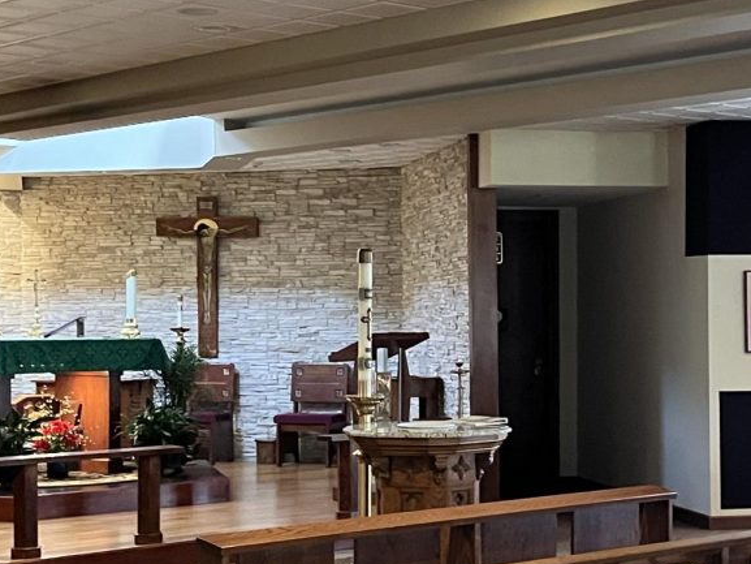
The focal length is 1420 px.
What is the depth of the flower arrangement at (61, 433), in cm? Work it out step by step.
Edge pixels: (31, 438), (86, 436)
Actual size ≈ 38.2 cm
Apparent size = √((86 - 31)² + (438 - 436)²) = 55 px
Depth = focal length × actual size / apparent size = 1420 × 38.2 / 55 = 986.3 cm
